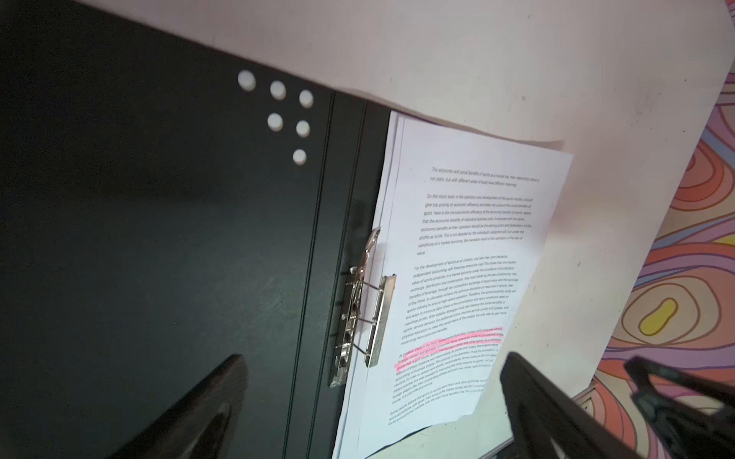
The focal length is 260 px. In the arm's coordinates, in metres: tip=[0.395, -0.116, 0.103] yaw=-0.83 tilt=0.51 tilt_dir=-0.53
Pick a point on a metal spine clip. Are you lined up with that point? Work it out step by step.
Metal spine clip: pixel (350, 318)
Going straight down, the gripper lands at: (301, 268)
Error right in the picture ≈ 0.031 m
Error up in the picture ≈ -0.042 m
Picture right, in the arm's axes = (cos(yaw), sin(yaw)) = (cos(-0.83), sin(-0.83)) = (0.675, -0.738)
Picture up, in the arm's axes = (-sin(yaw), cos(yaw)) = (0.738, 0.675)
Move = error right × picture right + error up × picture up = 0.031 × (0.675, -0.738) + (-0.042) × (0.738, 0.675) = (-0.010, -0.051) m
Goal = tip + move = (0.395, -0.116) + (-0.010, -0.051) = (0.385, -0.167) m
Length of the move = √((-0.010)² + (-0.051)²) = 0.052 m
Lined up (within 0.02 m)? 0.052 ≥ 0.02, so no
